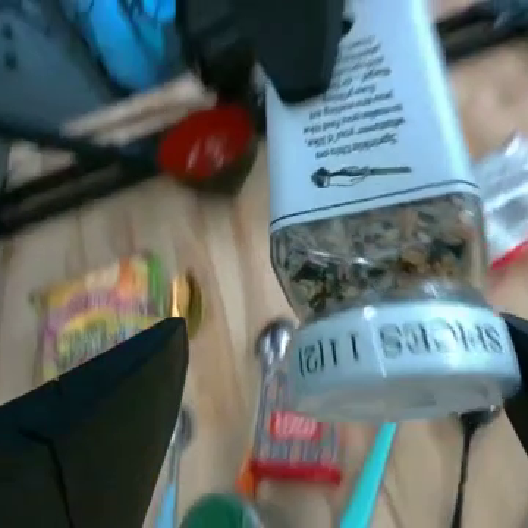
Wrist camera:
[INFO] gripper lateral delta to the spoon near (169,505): left by 4.7 in
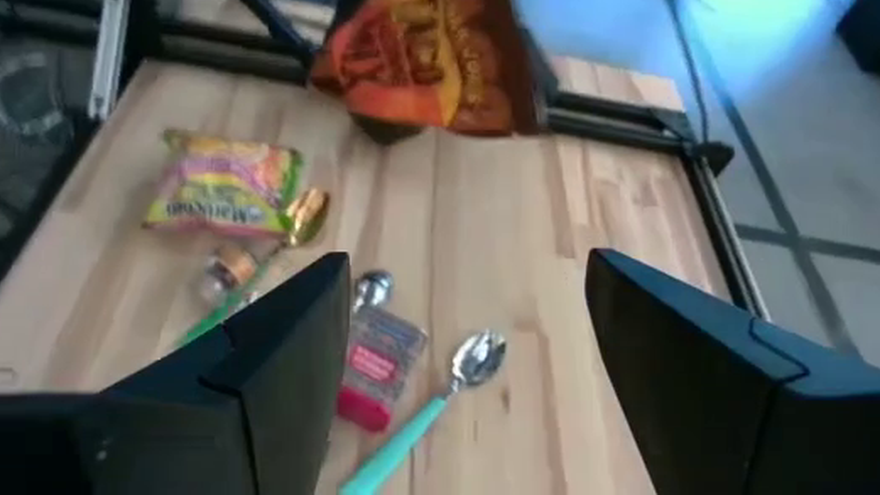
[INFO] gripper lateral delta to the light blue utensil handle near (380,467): left by 1.9 in
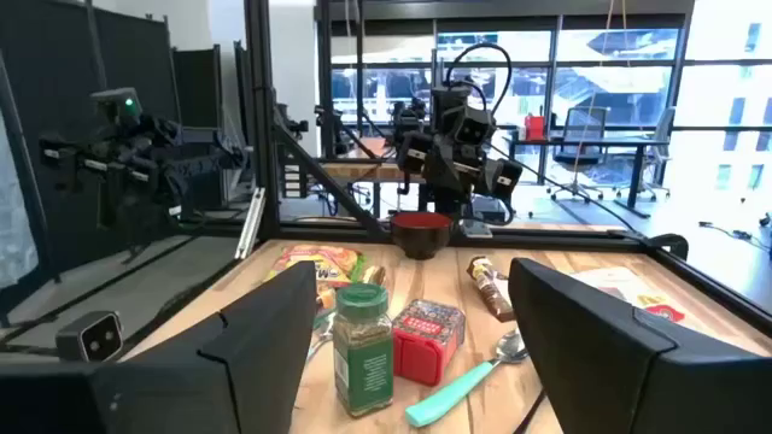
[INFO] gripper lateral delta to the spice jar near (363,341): left by 1.1 in
